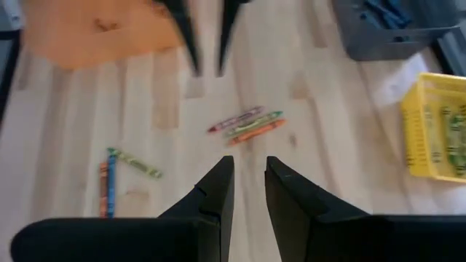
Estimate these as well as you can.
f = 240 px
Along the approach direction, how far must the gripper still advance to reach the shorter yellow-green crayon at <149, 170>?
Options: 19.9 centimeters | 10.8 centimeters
19.9 centimeters
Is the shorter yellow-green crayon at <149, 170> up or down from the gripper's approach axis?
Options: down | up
down
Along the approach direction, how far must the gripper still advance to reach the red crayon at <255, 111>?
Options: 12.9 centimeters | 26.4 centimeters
26.4 centimeters
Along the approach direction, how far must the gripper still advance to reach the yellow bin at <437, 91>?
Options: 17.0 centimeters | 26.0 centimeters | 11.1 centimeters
26.0 centimeters
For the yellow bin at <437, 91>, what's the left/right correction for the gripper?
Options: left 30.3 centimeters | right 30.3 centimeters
right 30.3 centimeters
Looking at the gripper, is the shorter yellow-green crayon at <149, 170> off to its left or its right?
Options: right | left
left
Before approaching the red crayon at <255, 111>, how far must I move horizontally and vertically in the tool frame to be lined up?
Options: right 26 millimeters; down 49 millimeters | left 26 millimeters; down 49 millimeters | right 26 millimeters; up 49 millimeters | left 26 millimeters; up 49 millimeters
right 26 millimeters; down 49 millimeters
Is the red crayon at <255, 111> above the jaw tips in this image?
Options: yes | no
yes
